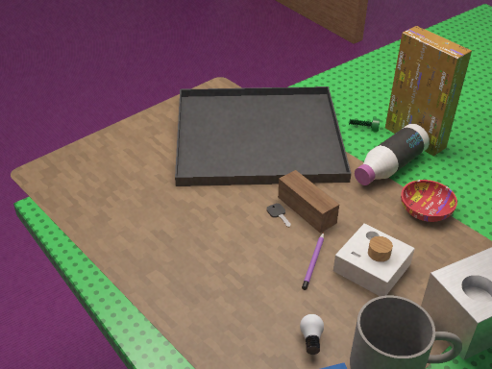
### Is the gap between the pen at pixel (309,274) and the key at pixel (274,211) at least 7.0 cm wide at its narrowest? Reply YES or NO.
NO

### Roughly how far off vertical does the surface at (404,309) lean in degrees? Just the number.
0

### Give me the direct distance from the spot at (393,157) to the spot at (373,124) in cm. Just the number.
12.8

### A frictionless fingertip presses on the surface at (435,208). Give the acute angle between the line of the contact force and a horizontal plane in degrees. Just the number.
90

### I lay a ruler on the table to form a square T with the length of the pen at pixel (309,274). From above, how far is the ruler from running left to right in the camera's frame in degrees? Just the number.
18

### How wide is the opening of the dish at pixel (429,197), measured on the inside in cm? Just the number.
7.7

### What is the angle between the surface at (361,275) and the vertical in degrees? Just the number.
1

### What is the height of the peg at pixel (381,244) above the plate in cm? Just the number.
1.7

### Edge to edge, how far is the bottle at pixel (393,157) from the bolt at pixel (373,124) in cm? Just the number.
4.5

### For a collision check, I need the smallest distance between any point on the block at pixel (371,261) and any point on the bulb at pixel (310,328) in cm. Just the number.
9.1

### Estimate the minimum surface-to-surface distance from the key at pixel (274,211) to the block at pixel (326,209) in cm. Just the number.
0.9

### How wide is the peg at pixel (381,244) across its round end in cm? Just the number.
3.1

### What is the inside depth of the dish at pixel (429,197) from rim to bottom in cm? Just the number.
2.1

